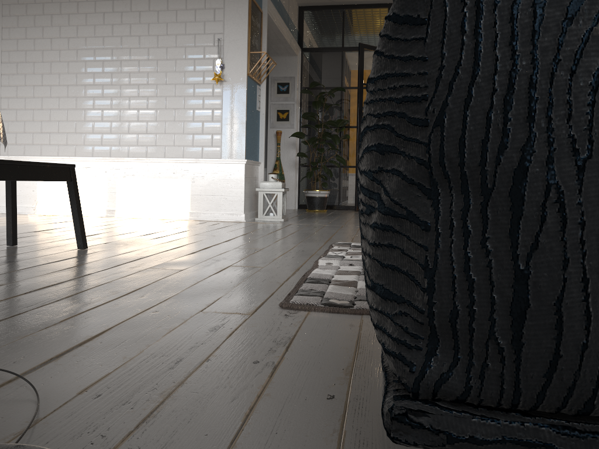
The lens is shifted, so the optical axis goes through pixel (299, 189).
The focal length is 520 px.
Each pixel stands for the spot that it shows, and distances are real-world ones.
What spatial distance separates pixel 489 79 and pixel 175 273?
6.31 ft

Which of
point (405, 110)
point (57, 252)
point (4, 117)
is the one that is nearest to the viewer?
point (405, 110)

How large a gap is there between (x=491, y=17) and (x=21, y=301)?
164 centimetres

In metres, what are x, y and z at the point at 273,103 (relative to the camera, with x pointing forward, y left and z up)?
(7.57, 0.38, 1.25)

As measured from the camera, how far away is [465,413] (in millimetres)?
395

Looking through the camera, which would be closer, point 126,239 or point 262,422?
point 262,422

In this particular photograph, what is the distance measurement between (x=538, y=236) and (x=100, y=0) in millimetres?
5581

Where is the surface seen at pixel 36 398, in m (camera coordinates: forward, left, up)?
(0.90, 0.46, -0.37)

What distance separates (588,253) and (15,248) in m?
2.98

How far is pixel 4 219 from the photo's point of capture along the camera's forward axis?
15.1ft

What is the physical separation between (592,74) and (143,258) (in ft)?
7.86

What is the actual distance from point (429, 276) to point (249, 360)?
2.57 feet

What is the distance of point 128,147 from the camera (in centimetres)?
512

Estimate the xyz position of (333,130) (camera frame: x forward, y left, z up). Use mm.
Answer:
(7595, -502, 859)

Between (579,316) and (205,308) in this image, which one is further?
(205,308)

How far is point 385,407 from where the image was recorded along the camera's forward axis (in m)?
0.42

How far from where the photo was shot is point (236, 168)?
16.3 feet

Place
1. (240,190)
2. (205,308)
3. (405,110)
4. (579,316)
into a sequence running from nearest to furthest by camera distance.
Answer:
(579,316)
(405,110)
(205,308)
(240,190)

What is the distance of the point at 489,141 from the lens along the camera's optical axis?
387 mm

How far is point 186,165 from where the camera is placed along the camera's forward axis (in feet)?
16.5

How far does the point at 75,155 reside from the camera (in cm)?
521

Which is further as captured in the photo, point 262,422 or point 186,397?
point 186,397

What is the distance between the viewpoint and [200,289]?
184 centimetres
